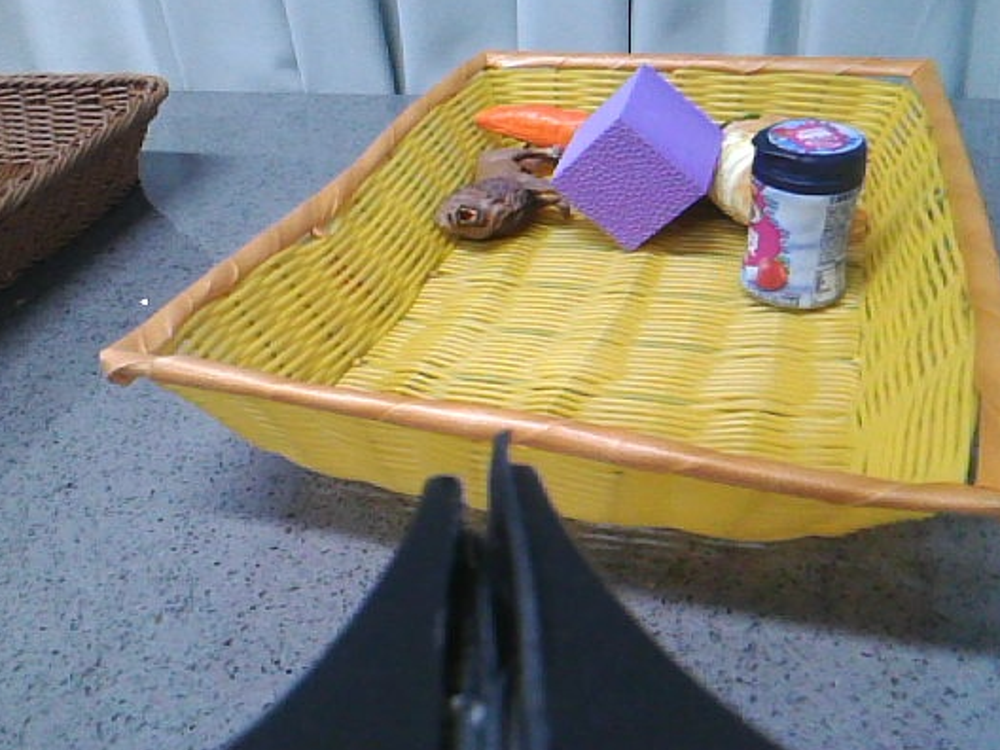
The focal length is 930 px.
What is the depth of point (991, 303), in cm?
32.7
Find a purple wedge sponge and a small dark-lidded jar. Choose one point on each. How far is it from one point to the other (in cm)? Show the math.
Purple wedge sponge: at (639, 156), depth ≈ 46.3 cm
Small dark-lidded jar: at (802, 214), depth ≈ 41.5 cm
Difference across the image ≈ 7.1 cm
Depth difference = 46.3 − 41.5 = 4.8 cm
Distance = √(difference across the image² + depth difference²) = √(7.1² + 4.8²) = 8.6 cm
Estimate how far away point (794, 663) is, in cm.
29.2
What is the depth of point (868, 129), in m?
0.55
